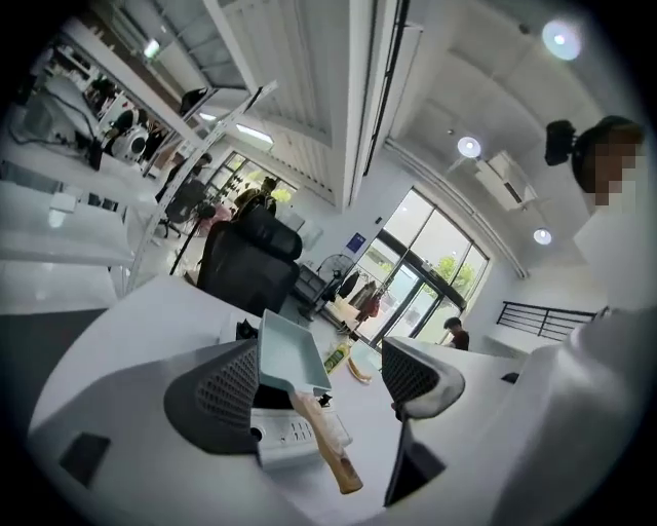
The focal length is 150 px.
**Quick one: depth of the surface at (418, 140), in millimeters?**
~3325 mm.

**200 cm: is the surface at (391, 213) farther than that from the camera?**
Yes.

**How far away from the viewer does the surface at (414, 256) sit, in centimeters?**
~402.4 cm.

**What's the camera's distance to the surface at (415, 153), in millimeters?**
~3476 mm.

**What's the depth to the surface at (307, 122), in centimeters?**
~197.4 cm.

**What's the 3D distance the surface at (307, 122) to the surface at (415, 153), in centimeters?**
~327.3 cm.

